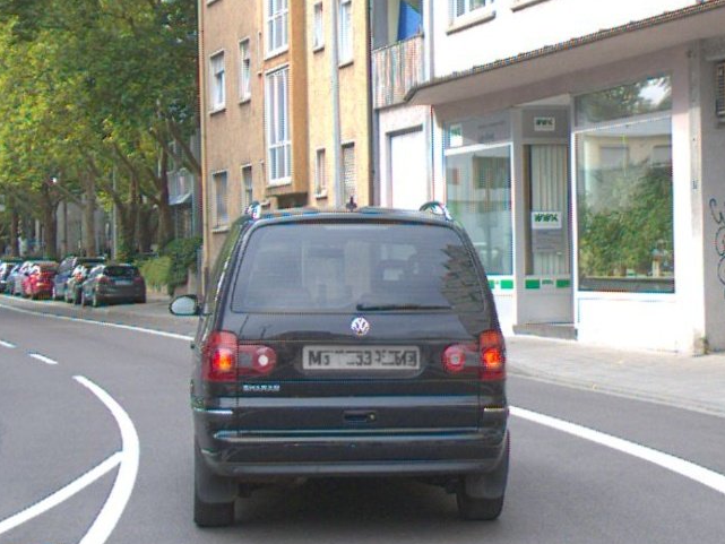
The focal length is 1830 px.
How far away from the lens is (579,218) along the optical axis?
1020 inches

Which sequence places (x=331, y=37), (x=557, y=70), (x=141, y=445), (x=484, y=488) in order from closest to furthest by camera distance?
1. (x=484, y=488)
2. (x=141, y=445)
3. (x=557, y=70)
4. (x=331, y=37)

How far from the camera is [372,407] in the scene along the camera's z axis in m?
9.22

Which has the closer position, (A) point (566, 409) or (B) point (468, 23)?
(A) point (566, 409)

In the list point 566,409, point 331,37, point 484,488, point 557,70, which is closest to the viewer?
point 484,488

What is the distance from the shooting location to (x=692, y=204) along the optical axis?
22615mm

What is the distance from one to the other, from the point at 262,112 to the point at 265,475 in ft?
115

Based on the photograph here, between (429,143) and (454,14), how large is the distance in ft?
7.67

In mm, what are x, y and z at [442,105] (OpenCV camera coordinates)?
(1346, -2665, 30560)

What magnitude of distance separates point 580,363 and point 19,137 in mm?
56795

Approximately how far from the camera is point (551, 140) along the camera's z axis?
28401mm

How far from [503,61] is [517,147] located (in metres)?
1.50

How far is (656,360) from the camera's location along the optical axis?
22.7 meters

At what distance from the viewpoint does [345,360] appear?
934 centimetres

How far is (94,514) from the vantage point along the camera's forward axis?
1111 centimetres

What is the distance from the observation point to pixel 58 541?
392 inches

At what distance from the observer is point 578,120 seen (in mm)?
26015

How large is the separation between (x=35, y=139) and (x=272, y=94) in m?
37.2

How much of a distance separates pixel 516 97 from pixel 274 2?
46.7 feet

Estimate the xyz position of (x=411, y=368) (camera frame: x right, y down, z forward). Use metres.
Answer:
(0.25, 0.47, 9.35)

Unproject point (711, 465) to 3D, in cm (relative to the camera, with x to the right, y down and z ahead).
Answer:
(250, 132, 1294)

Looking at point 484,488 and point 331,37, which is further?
point 331,37

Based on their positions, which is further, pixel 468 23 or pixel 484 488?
pixel 468 23
